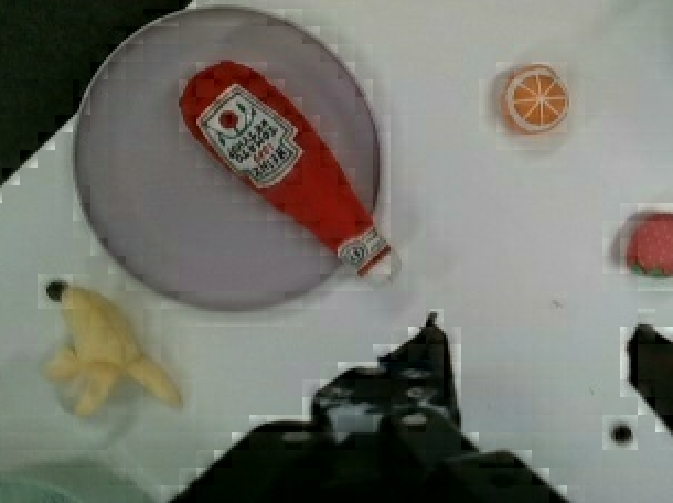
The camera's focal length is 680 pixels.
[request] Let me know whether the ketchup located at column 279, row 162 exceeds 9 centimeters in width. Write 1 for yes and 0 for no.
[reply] 0
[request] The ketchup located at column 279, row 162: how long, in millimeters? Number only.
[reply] 205
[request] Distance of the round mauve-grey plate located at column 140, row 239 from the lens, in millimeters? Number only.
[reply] 542
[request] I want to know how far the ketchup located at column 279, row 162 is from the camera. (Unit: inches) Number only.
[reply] 19.8
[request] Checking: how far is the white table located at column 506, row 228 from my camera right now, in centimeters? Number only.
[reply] 55.6
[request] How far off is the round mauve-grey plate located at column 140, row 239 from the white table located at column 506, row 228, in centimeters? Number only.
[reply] 29.4
